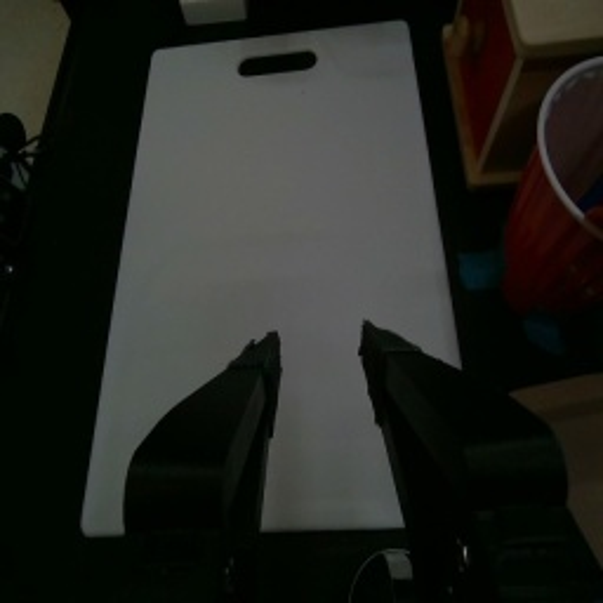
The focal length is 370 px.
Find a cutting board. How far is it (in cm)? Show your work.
Position in the image: (300, 206)
Opposite edges: (118, 280), (443, 273)
Apparent span = sqrt((443 - 118)^2 + (280 - 273)^2) = 325 px
Actual span ≈ 27.1 cm
Distance = focal length * actual span / apparent span = 370 * 27.1 / 325 = 30.9 cm
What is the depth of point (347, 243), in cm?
30.4
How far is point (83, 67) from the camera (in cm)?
41.8
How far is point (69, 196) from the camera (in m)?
0.360
